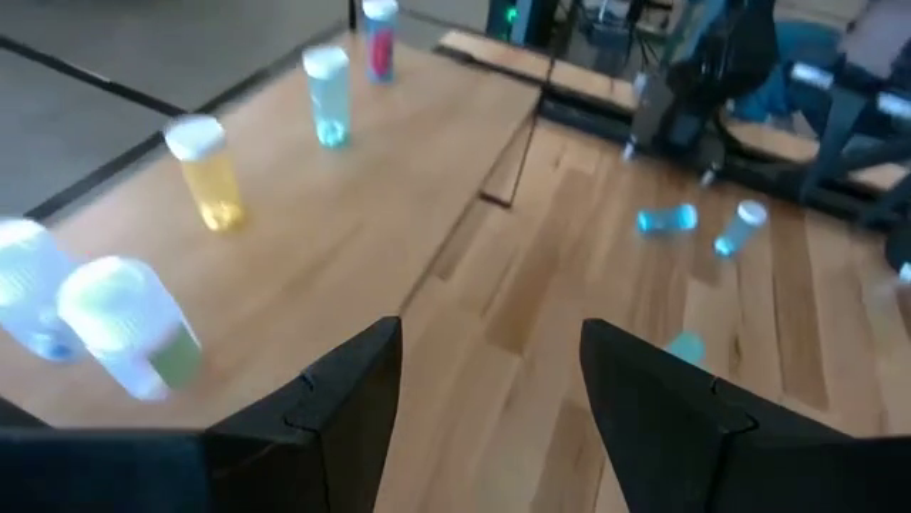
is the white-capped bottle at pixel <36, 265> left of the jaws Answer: Yes
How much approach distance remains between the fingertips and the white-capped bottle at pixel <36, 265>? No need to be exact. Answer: 0.07 meters
